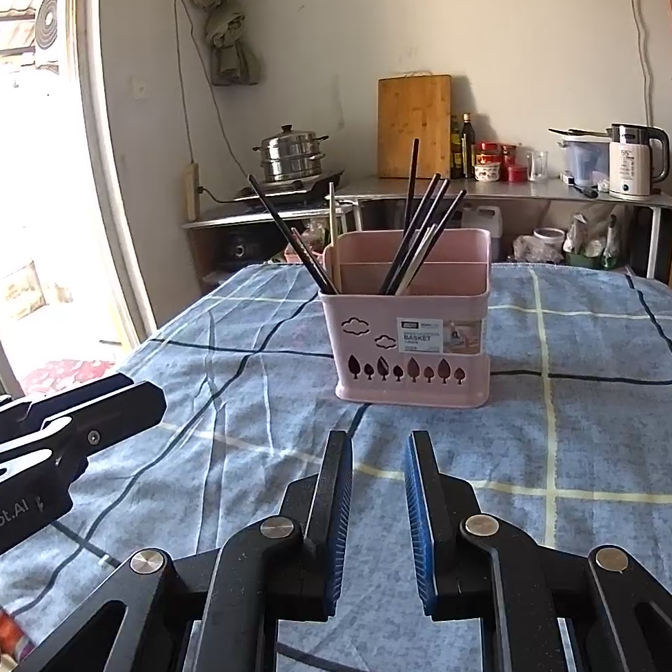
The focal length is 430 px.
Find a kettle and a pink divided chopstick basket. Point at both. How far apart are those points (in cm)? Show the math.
Kettle: at (632, 179), depth ≈ 105.2 cm
Pink divided chopstick basket: at (413, 346), depth ≈ 36.7 cm
Gap across the image ≈ 89.6 cm
Depth gap = 105.2 − 36.7 = 68.5 cm
Distance = √(gap across the image² + depth gap²) = √(89.6² + 68.5²) = 112.8 cm
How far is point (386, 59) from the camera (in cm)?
149.6
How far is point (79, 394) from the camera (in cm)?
15.1
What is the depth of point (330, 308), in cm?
37.0
